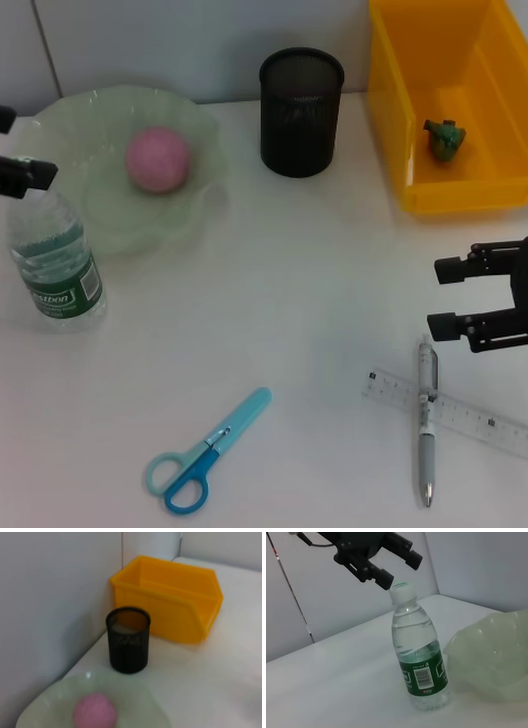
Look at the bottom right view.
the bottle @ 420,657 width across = 59 millimetres.
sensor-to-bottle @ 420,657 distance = 442 millimetres.
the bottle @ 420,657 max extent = 180 millimetres.
